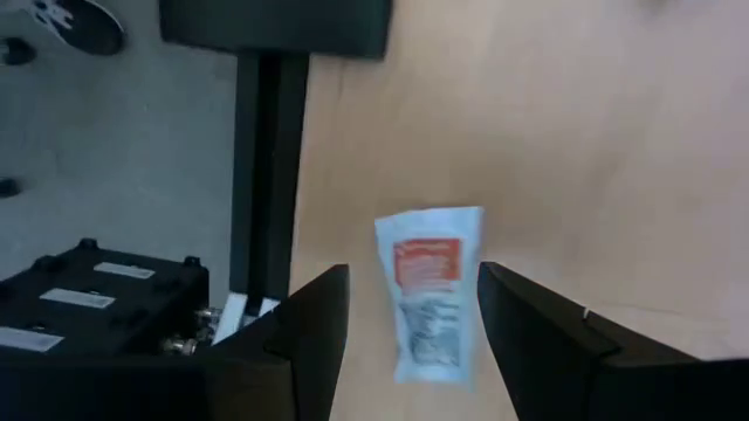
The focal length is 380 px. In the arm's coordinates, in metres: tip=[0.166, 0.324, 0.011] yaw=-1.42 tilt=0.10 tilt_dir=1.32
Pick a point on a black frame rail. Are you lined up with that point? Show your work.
Black frame rail: pixel (267, 176)
Going straight down, the gripper lands at: (412, 267)
Error right in the picture ≈ -0.042 m
Error up in the picture ≈ 0.028 m
Picture right, in the arm's axes = (cos(yaw), sin(yaw)) = (cos(-1.42), sin(-1.42)) = (0.150, -0.989)
Picture up, in the arm's axes = (-sin(yaw), cos(yaw)) = (0.989, 0.150)
Move = error right × picture right + error up × picture up = -0.042 × (0.150, -0.989) + 0.028 × (0.989, 0.150) = (0.021, 0.046) m
Target = tip + move = (0.166, 0.324) + (0.021, 0.046) = (0.187, 0.370) m
Length of the move = √(0.021² + 0.046²) = 0.051 m
Lined up (within 0.02 m)? 0.051 ≥ 0.02, so no
